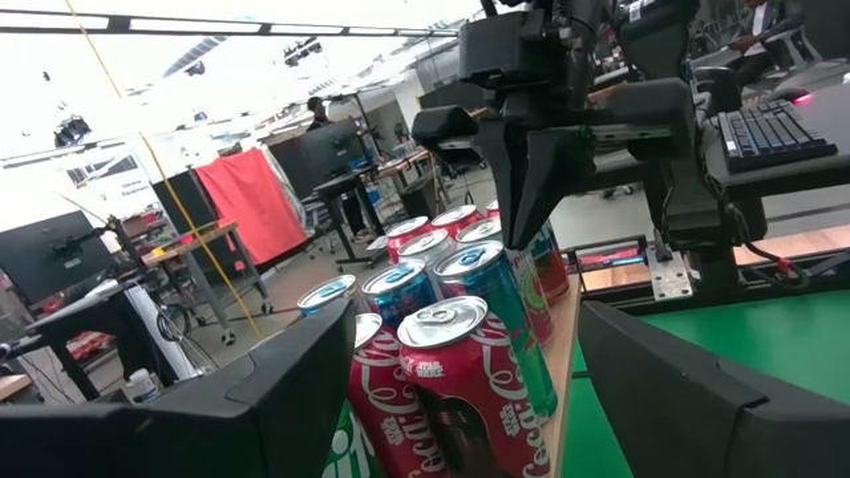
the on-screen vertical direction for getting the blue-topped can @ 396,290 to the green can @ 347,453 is down
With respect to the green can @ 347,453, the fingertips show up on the right side of the frame.
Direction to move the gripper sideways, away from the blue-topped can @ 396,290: right.
